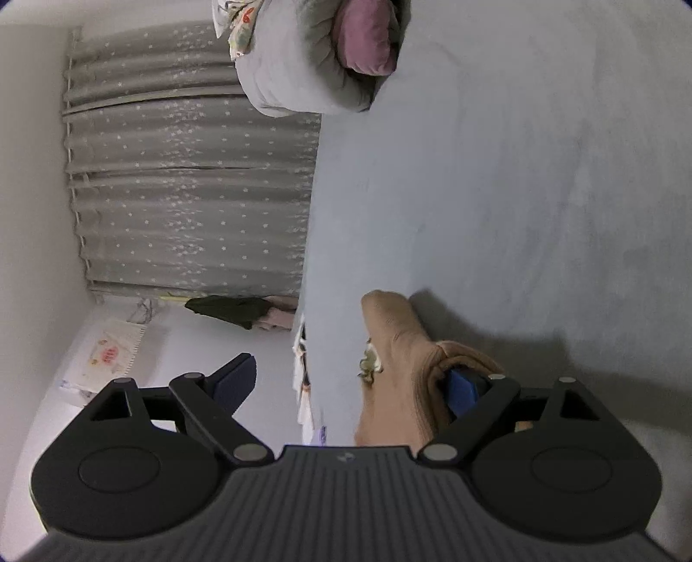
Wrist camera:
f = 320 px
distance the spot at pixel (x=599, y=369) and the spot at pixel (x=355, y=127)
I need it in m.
0.580 meters

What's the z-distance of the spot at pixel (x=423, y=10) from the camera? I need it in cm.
23.6 centimeters

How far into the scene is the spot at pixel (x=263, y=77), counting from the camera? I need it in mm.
504 millimeters

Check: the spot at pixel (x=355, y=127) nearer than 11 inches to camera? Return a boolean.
False

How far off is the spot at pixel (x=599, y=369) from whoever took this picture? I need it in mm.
89 millimeters

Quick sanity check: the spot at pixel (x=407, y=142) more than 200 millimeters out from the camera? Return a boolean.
True

